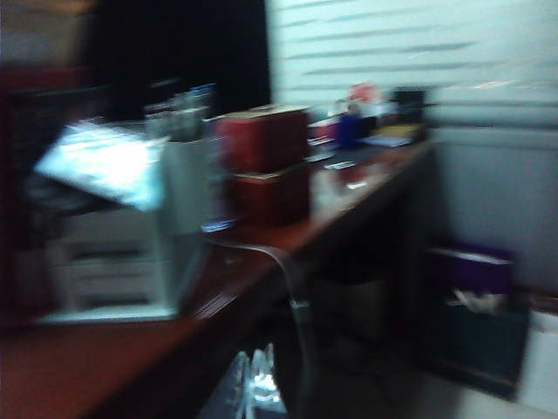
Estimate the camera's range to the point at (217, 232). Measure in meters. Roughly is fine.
Close to 0.64 meters.

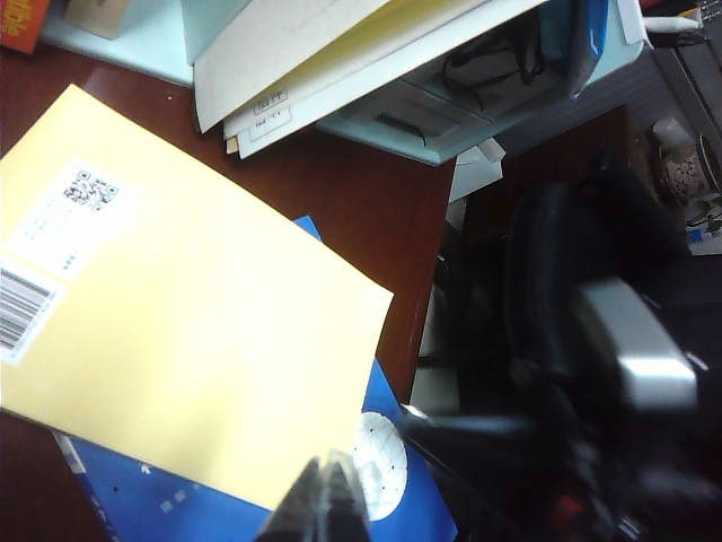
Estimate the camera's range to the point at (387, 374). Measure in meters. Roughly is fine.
Close to 0.34 meters.

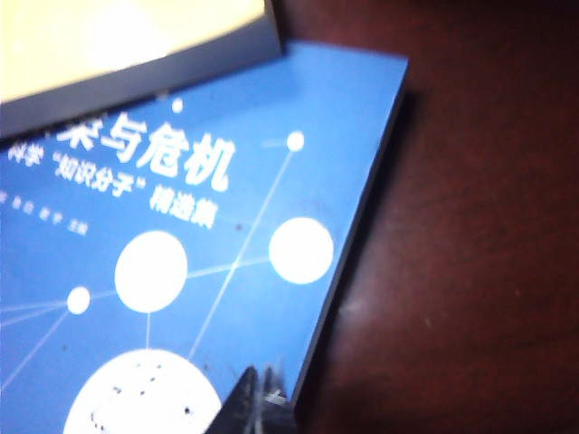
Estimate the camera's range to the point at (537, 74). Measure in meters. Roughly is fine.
Close to 0.15 meters.

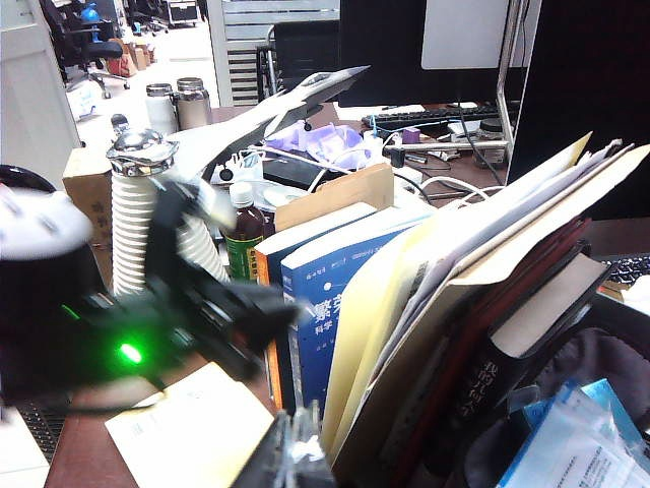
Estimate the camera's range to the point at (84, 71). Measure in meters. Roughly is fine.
Close to 4.24 meters.

